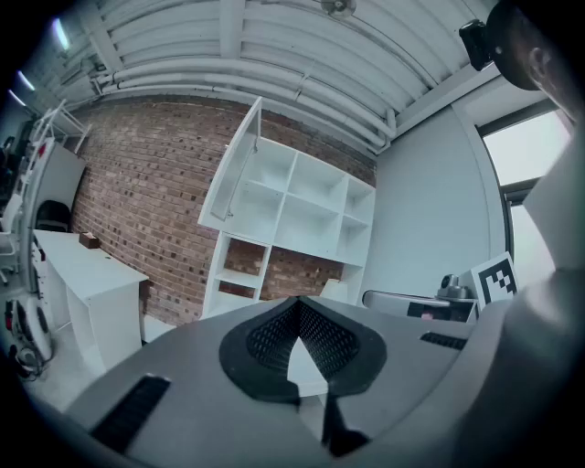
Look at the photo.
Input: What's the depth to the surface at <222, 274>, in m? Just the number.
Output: 0.742
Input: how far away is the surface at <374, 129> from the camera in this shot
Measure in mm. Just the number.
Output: 1273
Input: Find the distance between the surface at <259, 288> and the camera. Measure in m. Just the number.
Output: 0.734
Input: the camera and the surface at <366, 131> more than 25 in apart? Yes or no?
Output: Yes.
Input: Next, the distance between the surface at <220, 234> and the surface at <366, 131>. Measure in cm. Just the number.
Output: 154.5
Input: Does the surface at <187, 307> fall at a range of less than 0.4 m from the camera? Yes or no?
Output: No.
